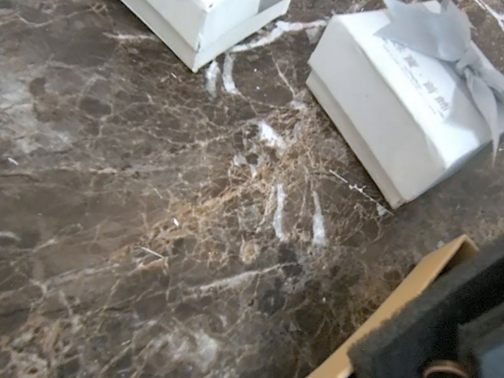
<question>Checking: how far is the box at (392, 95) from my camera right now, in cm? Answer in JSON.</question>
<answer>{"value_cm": 14}</answer>
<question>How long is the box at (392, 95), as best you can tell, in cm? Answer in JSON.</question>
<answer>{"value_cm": 7}</answer>
